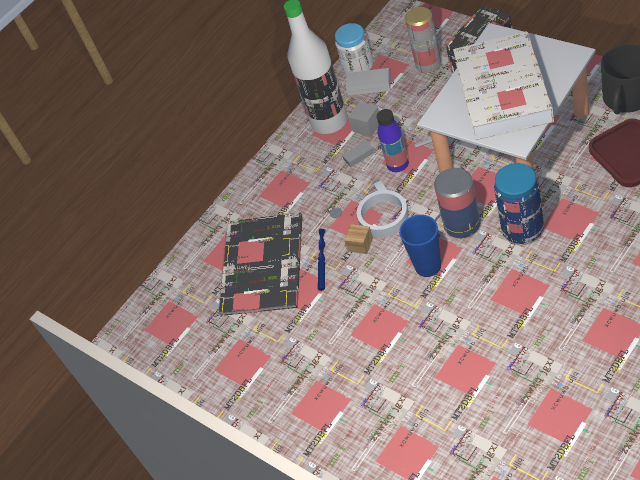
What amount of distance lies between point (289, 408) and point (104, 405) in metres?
0.419

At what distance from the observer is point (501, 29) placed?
2.084 meters

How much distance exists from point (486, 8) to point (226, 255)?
0.711m

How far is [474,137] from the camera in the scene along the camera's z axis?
6.363 feet

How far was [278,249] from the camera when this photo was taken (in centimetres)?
206.4

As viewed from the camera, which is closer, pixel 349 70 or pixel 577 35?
pixel 349 70

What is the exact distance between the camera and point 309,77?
210.8cm

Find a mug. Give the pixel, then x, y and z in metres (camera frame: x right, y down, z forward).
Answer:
(621, 68), at (0.564, -0.321, 2.116)

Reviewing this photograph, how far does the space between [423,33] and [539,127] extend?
1.232 ft

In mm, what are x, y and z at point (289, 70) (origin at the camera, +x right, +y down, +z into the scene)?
(-94, -524, 3493)

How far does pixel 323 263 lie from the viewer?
6.628 feet

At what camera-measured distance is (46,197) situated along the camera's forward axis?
11.151 ft

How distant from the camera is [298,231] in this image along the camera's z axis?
2.079 metres

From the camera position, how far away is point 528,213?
1891mm

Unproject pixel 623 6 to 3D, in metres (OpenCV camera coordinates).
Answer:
(0.894, -0.687, 3.329)

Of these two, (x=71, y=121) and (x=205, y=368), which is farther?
(x=71, y=121)

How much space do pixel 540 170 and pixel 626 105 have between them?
0.665 feet

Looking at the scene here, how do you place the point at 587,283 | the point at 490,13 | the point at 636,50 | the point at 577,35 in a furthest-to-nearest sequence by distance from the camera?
the point at 577,35 → the point at 490,13 → the point at 636,50 → the point at 587,283
